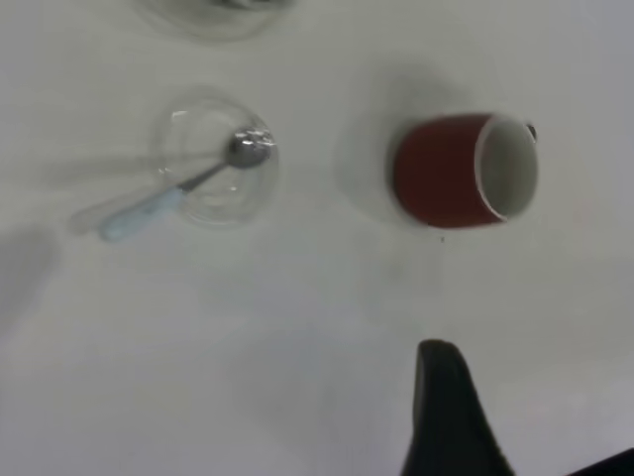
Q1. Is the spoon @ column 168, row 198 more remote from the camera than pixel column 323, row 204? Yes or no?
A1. No.

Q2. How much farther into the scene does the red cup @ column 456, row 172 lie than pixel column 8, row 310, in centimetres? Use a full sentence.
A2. The distance from the camera to the red cup @ column 456, row 172 exceeds that to pixel column 8, row 310 by 11.4 cm.

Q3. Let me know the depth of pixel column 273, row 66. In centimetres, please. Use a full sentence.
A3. From where the picture was taken, pixel column 273, row 66 is about 43.6 cm away.

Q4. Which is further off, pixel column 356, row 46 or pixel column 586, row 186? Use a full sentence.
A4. Checking pixel column 356, row 46 against pixel column 586, row 186, the farther from the camera turns out to be pixel column 586, row 186.

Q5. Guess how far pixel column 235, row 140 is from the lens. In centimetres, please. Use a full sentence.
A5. The distance from the camera to pixel column 235, row 140 is 41.6 cm.

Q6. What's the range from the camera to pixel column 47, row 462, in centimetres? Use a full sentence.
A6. The distance from the camera to pixel column 47, row 462 is 34.8 cm.

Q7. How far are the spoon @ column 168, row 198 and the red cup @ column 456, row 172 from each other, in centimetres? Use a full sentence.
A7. The segment joining the spoon @ column 168, row 198 and the red cup @ column 456, row 172 has a length of 20.7 cm.

